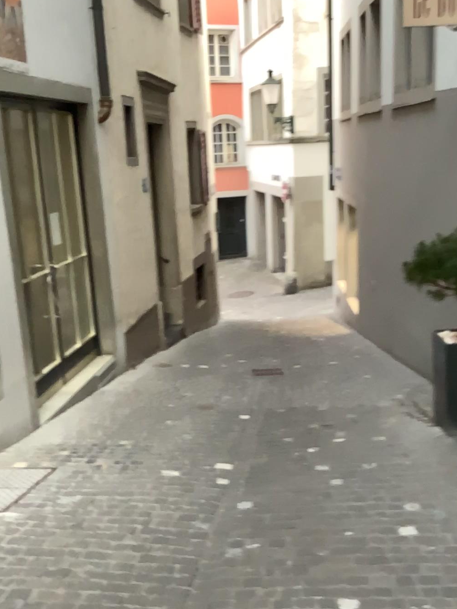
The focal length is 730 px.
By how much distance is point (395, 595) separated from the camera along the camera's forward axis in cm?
293

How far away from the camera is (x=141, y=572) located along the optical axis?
329cm

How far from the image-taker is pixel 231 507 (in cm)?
407

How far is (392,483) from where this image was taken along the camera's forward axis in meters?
4.31

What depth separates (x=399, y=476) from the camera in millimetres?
4426

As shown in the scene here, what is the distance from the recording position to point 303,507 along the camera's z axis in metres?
4.01

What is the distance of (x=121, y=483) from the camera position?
14.7ft
